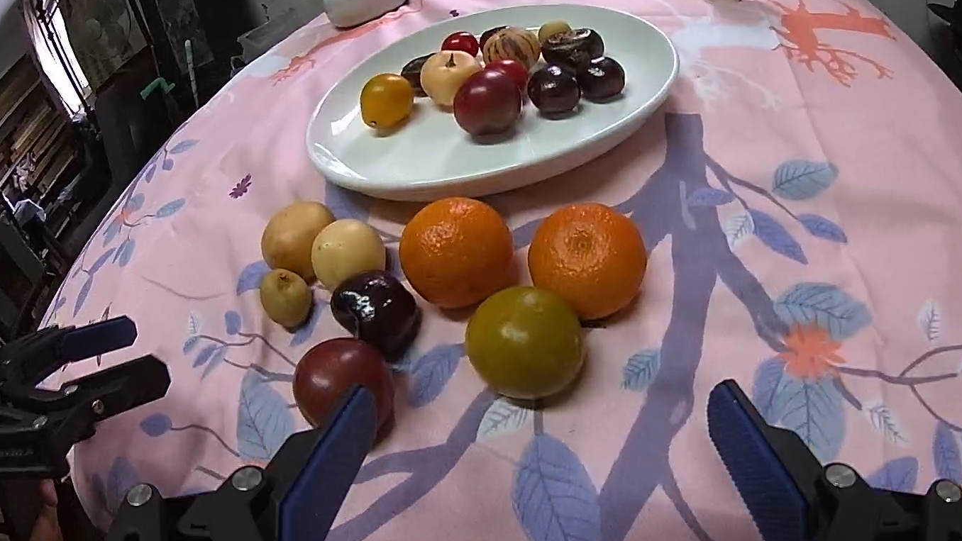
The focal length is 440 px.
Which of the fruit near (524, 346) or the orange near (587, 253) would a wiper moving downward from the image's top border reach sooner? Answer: The orange.
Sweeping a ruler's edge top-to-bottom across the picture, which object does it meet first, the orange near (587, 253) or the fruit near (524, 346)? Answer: The orange.
